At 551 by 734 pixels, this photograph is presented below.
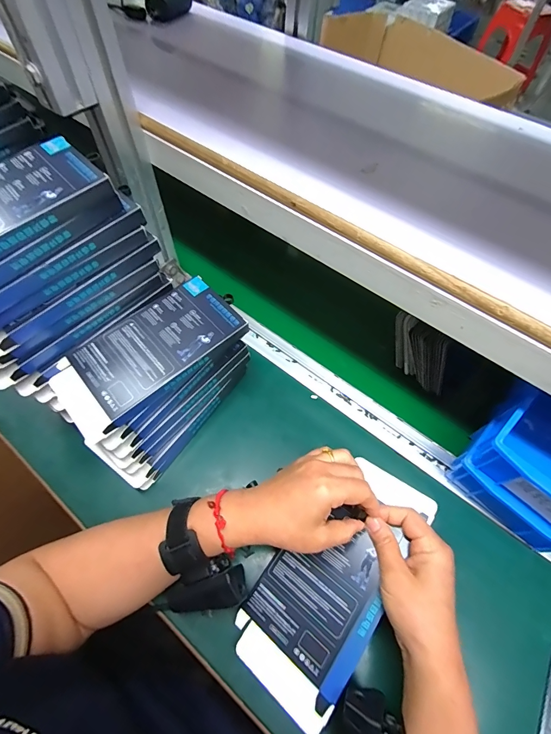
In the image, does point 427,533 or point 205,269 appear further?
point 205,269

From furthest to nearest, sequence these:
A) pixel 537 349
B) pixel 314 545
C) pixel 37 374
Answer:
pixel 37 374, pixel 314 545, pixel 537 349

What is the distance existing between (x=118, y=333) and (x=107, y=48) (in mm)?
270

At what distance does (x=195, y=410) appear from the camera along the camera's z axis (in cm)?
41.5

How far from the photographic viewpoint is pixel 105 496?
411 mm

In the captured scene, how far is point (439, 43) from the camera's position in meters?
1.432

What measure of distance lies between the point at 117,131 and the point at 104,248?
0.149m

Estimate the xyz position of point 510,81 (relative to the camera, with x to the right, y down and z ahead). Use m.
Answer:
(0.806, -0.979, 1.207)

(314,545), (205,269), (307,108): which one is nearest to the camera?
(314,545)

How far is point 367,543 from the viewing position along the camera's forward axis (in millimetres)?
351

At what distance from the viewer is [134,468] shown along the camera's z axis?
15.19 inches

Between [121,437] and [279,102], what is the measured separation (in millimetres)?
490

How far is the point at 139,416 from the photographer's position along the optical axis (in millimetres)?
349

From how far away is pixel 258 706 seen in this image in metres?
0.316

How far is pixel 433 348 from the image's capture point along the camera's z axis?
425 mm

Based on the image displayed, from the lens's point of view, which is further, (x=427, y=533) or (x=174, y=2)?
(x=174, y=2)

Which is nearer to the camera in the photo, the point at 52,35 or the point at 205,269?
the point at 52,35

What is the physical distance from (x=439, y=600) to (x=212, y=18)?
80.9 centimetres

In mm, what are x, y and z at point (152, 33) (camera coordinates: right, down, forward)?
(-182, -494, 521)

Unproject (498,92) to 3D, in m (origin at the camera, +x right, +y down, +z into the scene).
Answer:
(0.774, -0.956, 1.225)

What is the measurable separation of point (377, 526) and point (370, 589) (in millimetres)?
57

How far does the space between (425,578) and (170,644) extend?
0.296 meters

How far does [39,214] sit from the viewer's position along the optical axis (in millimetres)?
287
